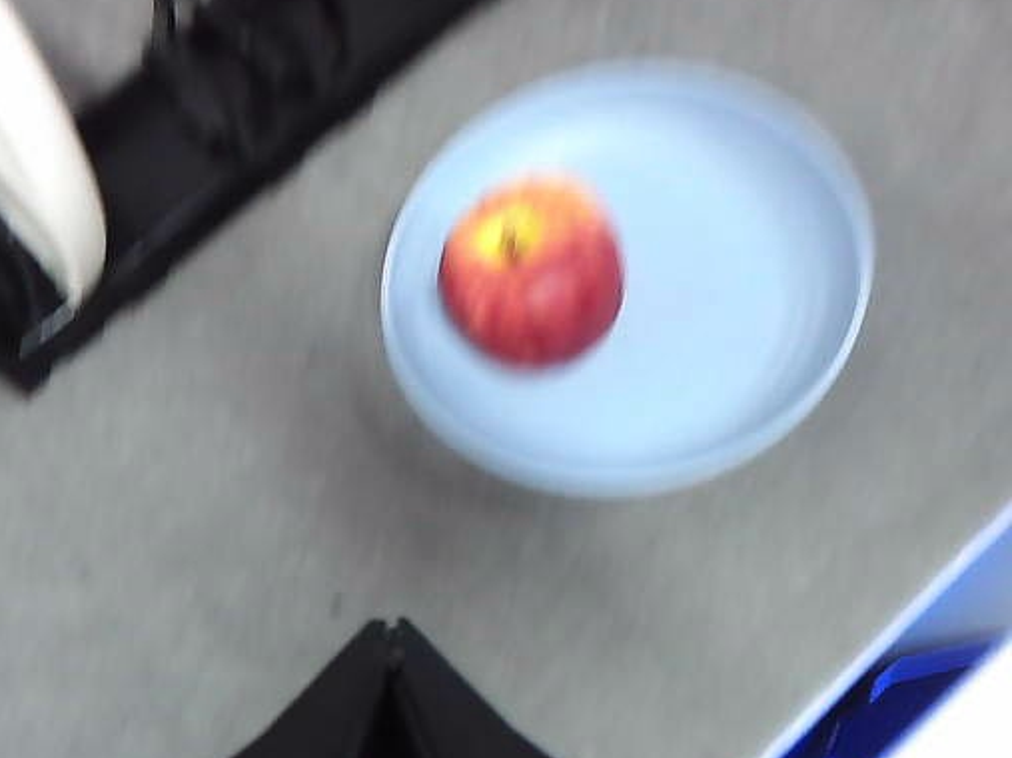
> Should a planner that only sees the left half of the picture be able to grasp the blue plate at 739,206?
no
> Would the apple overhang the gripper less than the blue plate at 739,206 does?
yes
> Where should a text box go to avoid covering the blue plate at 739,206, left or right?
left
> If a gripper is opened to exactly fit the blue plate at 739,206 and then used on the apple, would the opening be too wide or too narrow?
too wide
